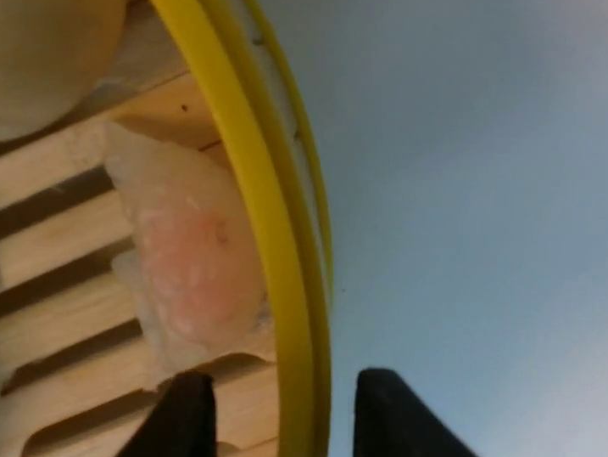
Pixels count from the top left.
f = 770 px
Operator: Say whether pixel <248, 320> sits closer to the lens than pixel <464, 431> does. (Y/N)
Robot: Y.
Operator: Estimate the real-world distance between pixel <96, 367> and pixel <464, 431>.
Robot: Roughly 83 millimeters.
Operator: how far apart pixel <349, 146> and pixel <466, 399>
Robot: Roughly 62 millimeters.
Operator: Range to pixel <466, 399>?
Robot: Roughly 172 millimeters.
